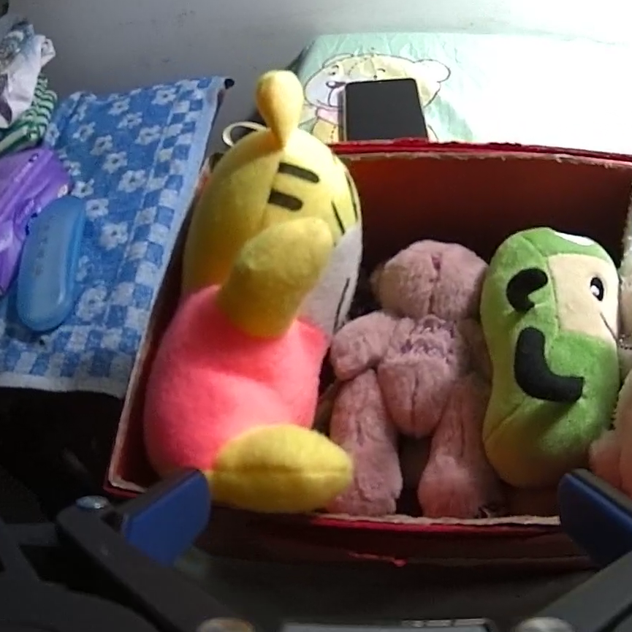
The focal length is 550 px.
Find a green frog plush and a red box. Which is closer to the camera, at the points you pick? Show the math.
Green frog plush: pixel (551, 286), depth ≈ 23.6 cm
Red box: pixel (474, 196), depth ≈ 28.8 cm
Comparison: 23.6 < 28.8
Closer to the camera: green frog plush
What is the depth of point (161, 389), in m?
0.182
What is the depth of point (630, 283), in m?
0.243
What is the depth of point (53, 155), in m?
0.453
